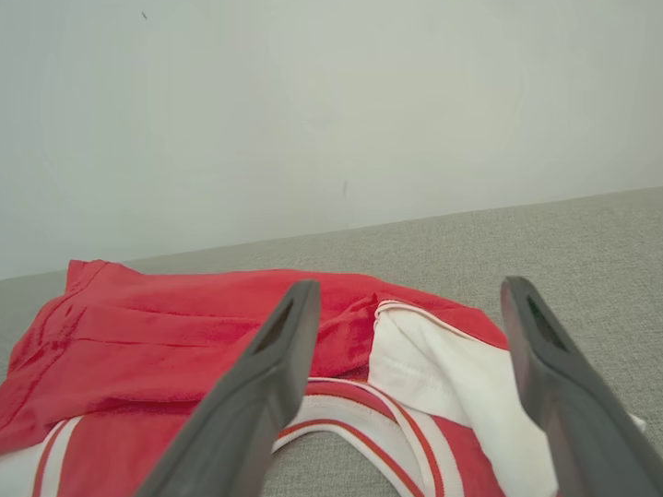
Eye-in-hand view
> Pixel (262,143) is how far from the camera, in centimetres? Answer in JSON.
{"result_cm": 64.8}
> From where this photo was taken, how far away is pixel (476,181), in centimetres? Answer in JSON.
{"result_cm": 60.0}
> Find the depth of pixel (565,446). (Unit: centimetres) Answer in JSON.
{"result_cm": 6.7}
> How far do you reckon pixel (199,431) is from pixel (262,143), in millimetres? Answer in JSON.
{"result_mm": 603}
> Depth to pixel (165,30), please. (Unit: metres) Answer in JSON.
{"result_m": 0.617}
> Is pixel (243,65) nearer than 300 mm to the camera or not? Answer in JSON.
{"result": false}
